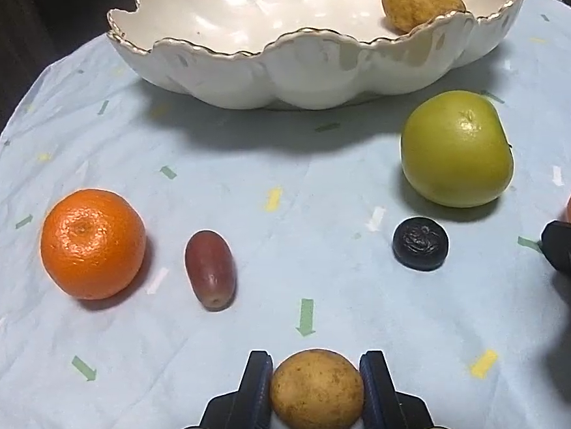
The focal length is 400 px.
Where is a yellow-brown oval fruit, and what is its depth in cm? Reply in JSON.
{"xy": [409, 1], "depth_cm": 22.4}
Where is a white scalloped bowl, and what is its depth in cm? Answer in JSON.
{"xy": [227, 36], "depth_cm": 28.3}
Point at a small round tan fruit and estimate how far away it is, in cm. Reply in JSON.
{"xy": [314, 390], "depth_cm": 10.1}
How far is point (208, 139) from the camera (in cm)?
21.4
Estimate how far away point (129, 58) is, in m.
0.18
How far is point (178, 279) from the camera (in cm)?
16.0
